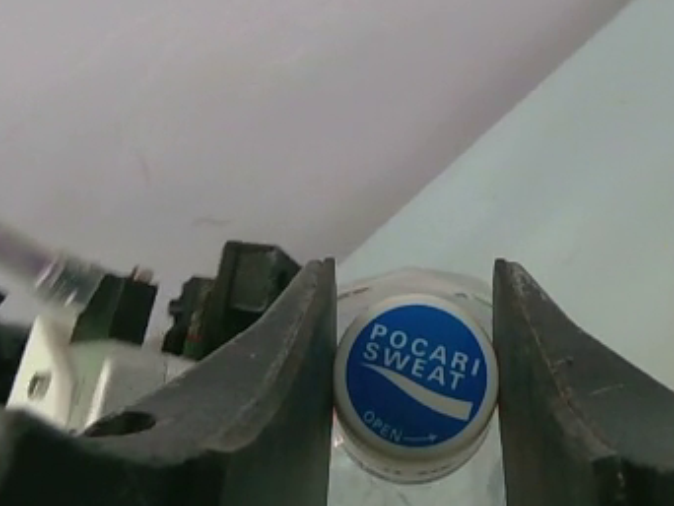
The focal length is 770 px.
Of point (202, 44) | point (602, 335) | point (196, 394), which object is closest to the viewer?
point (196, 394)

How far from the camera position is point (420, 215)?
856 mm

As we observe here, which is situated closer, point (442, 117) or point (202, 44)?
point (202, 44)

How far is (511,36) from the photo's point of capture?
910 mm

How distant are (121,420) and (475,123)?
0.901 meters

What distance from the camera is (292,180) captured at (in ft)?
2.904

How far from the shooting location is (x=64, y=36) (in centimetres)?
73.8

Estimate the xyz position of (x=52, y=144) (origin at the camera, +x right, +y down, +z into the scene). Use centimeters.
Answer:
(-27.5, -10.7, 77.7)

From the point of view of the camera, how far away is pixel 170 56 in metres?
0.779

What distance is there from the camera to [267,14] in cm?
79.6

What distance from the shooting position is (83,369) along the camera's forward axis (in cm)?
17.5

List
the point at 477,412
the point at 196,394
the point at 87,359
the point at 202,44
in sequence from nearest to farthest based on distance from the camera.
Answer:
the point at 196,394, the point at 477,412, the point at 87,359, the point at 202,44

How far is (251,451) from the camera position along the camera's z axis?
76 millimetres

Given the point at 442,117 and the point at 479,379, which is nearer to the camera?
the point at 479,379

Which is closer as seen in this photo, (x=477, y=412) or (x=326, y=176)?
(x=477, y=412)

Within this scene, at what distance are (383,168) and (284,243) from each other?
14.6 cm

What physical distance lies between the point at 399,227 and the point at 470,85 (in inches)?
8.02

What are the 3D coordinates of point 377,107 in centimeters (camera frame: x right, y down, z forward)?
(4.8, -16.9, 88.5)

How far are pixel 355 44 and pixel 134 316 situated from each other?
0.707 meters

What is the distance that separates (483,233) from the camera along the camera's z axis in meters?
0.774

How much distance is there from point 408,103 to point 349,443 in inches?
31.56

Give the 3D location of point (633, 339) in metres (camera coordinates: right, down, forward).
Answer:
(0.232, 0.068, 0.588)

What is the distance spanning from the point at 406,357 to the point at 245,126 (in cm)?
73.5
